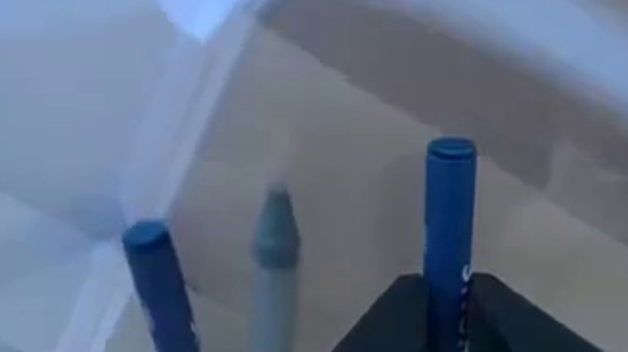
1. On a slide of this picture viewed from its printed side, which way from the blue crayon at [447, 263] is the grey crayon at [270, 280], left or right?
left
2. If the blue crayon at [447, 263] and the grey crayon at [270, 280] traded places in a tray, with the grey crayon at [270, 280] moving to where the blue crayon at [447, 263] is, which way in the image would the grey crayon at [270, 280] move, left or right?
right
